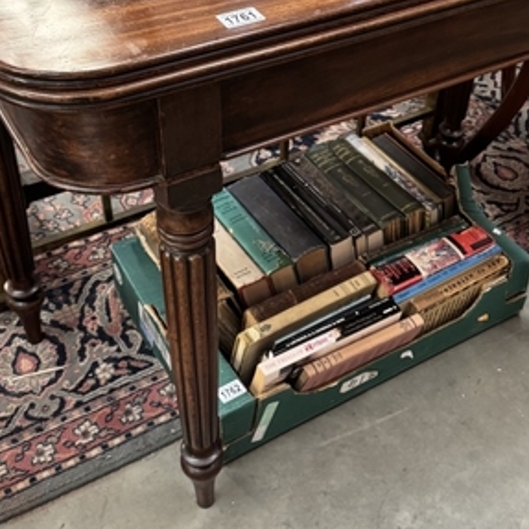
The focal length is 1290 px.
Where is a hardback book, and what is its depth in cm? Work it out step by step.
Location: (323, 343)
Opposite edges: (249, 387), (395, 303)
Size in the image = sqrt((395 - 249)^2 + (387 - 303)^2) = 168 px
Actual size: about 22.1 cm
Distance from the camera = focal length * actual size / size in the image = 1290 * 22.1 / 168 = 169.7 cm
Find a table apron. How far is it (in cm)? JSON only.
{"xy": [334, 82], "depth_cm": 133.2}
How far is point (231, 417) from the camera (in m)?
1.625
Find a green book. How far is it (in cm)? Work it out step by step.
Location: (382, 185)
Opposite edges: (334, 139), (424, 225)
Size in the image = sqrt((424 - 334)^2 + (225 - 139)^2) = 124 px
Actual size: about 18.7 cm
Distance from the camera = focal length * actual size / size in the image = 1290 * 18.7 / 124 = 194.5 cm
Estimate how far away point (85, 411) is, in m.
1.752
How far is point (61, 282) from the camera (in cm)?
195.5
